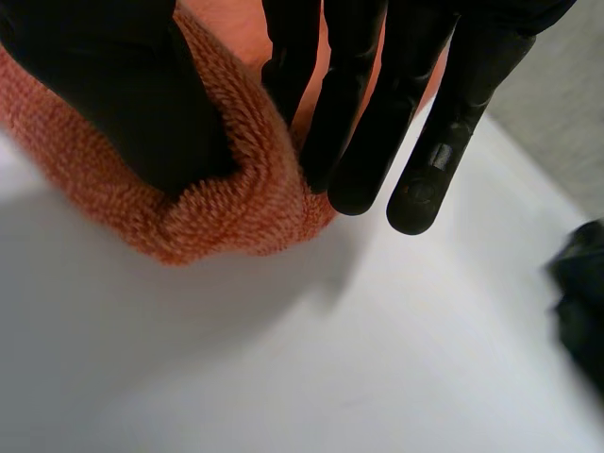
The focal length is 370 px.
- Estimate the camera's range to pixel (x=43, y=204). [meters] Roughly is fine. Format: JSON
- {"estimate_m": 0.11}
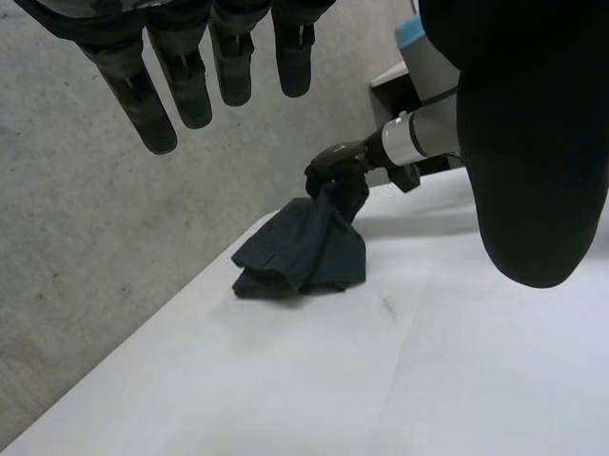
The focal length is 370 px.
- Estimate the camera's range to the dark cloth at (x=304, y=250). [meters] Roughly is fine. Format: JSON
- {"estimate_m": 0.53}
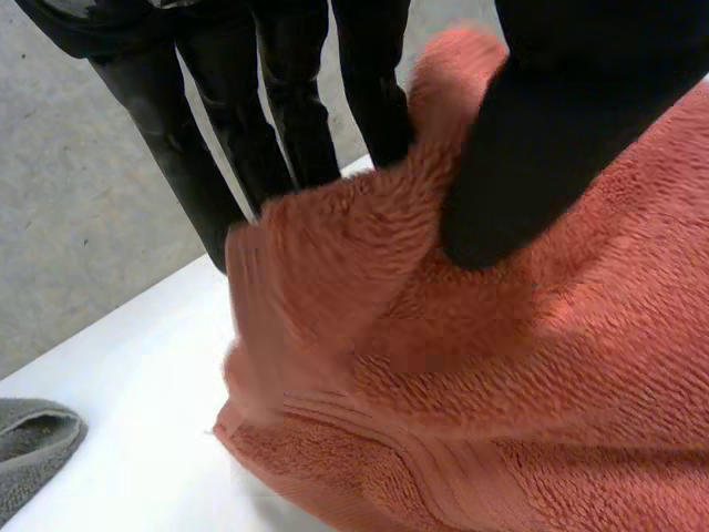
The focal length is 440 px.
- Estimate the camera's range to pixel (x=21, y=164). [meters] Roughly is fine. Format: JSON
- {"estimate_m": 0.53}
